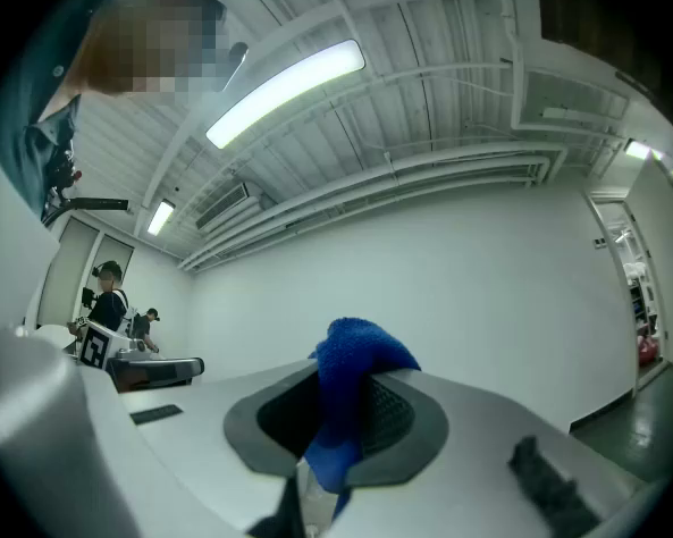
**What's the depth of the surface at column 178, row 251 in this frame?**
Approximately 10.1 feet.

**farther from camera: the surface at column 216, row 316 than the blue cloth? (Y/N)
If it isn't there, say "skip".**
Y.

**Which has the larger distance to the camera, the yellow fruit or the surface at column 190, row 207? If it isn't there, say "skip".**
skip

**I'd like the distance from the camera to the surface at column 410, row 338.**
Approximately 3.9 feet.

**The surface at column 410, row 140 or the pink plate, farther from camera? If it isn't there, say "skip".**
skip

